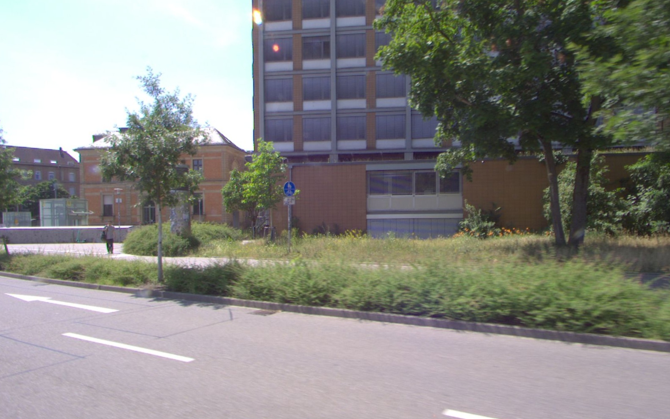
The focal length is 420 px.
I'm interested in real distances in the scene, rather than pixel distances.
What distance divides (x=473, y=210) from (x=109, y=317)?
1993cm

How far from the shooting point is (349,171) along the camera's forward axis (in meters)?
26.1

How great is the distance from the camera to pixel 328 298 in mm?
8084

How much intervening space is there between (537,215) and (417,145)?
51.9 ft

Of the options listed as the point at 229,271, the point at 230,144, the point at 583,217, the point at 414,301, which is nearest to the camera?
the point at 414,301

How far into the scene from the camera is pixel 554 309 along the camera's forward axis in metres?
5.76

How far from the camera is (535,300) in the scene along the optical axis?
19.9 feet

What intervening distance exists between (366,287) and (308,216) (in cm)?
1907

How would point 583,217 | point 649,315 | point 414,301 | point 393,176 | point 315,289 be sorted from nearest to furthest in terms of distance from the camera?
point 649,315 → point 414,301 → point 315,289 → point 583,217 → point 393,176

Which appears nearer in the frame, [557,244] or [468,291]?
[468,291]

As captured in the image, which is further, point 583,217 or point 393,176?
point 393,176

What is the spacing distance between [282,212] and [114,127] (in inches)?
643

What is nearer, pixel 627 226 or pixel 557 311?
pixel 557 311

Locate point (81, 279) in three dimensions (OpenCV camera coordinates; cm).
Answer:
(-754, 203, 1267)

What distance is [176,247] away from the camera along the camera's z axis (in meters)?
19.7

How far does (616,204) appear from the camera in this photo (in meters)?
21.2

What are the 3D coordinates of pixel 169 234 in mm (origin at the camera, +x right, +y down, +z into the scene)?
(-8142, 1216, 20917)

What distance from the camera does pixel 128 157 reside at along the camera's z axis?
440 inches

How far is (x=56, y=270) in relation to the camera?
13555 millimetres

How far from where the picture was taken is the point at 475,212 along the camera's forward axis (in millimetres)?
23351

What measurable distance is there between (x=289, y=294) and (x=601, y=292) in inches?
212

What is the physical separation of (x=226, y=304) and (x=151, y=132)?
508 cm

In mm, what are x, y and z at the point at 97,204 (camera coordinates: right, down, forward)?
(-30793, -582, 55623)
